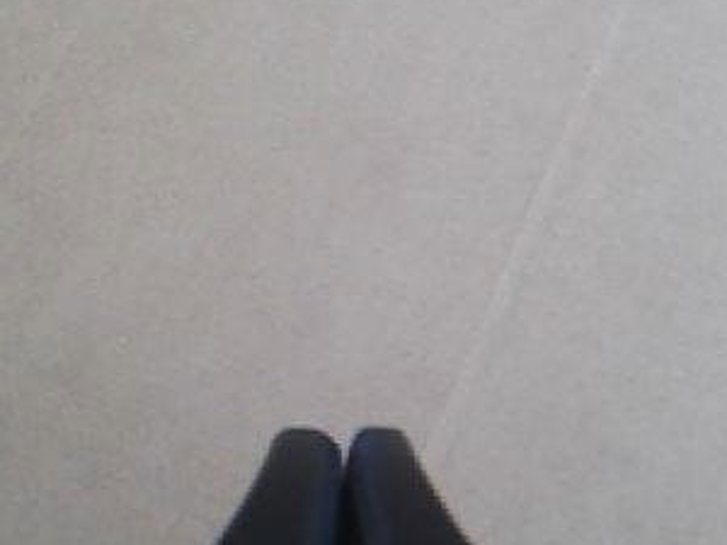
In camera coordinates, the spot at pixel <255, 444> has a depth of 265mm.
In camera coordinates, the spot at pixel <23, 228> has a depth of 277mm.
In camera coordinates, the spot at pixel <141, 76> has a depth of 284mm.
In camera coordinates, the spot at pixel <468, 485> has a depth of 262mm.
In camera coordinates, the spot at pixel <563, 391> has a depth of 266mm.
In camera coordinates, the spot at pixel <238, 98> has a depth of 282mm.
